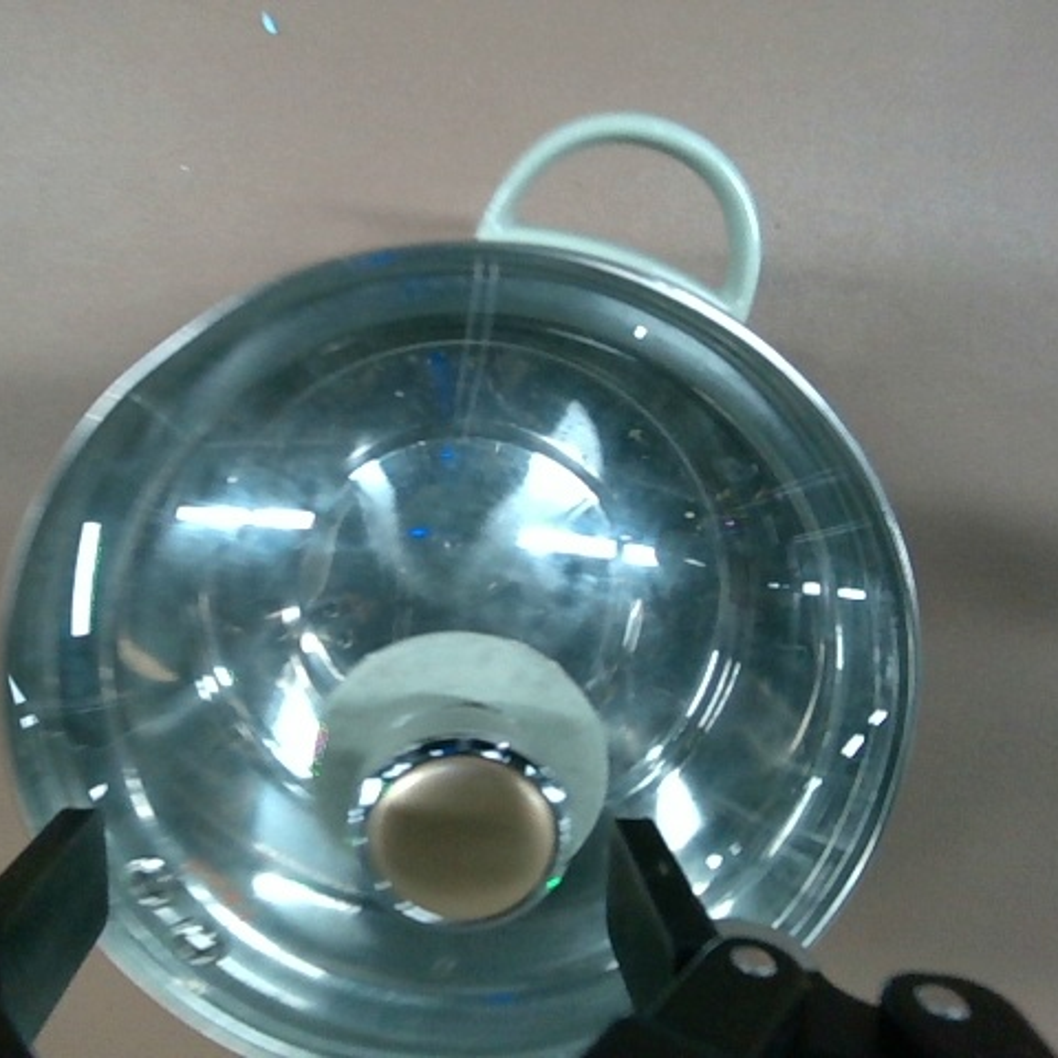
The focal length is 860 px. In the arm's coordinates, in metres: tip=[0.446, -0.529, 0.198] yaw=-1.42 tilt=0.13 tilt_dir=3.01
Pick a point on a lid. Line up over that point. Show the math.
Lid: pixel (521, 468)
Spot straight below the gripper: (360, 853)
Gap right in the image ≈ 0.044 m
Gap up in the image ≈ 0.055 m
Image right, in the arm's axes = (cos(yaw), sin(yaw)) = (cos(-1.42), sin(-1.42)) = (0.150, -0.989)
Image up, in the arm's axes = (-sin(yaw), cos(yaw)) = (0.989, 0.150)
Move = gap right × image right + gap up × image up = 0.044 × (0.150, -0.989) + 0.055 × (0.989, 0.150) = (0.061, -0.035) m
New position = tip + move = (0.446, -0.529) + (0.061, -0.035) = (0.507, -0.564) m
Distance to move = √(0.061² + (-0.035)²) = 0.070 m
Lined up already (within 0.02 m)? 0.070 ≥ 0.02, so no
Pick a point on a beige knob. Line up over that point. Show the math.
Beige knob: pixel (461, 832)
Spot straight below the gripper: (360, 853)
Gap right in the image ≈ 0.020 m
Gap up in the image ≈ 0.005 m
Image right, in the arm's axes = (cos(yaw), sin(yaw)) = (cos(-1.42), sin(-1.42)) = (0.150, -0.989)
Image up, in the arm's axes = (-sin(yaw), cos(yaw)) = (0.989, 0.150)
Move = gap right × image right + gap up × image up = 0.020 × (0.150, -0.989) + 0.005 × (0.989, 0.150) = (0.008, -0.019) m
New position = tip + move = (0.446, -0.529) + (0.008, -0.019) = (0.454, -0.548) m
Distance to move = √(0.008² + (-0.019)²) = 0.021 m
Lined up already (within 0.02 m)? 0.021 ≥ 0.02, so no
